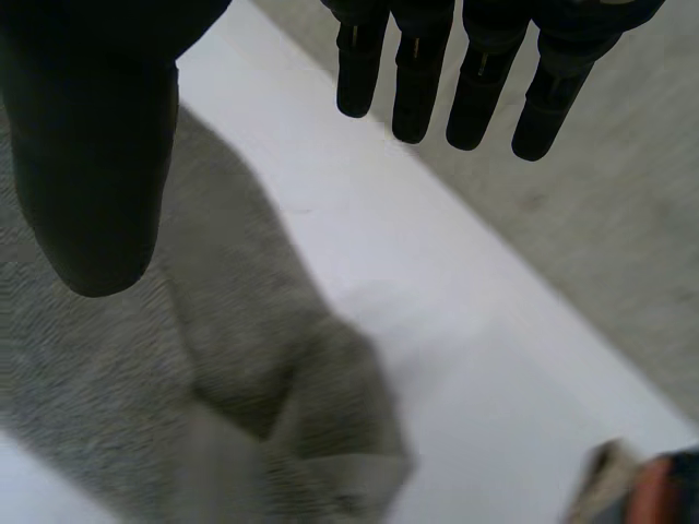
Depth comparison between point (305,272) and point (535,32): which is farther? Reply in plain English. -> Point (535,32) is more distant.
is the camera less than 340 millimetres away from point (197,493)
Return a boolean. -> true
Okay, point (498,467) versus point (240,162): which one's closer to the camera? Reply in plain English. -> Point (498,467), I think.
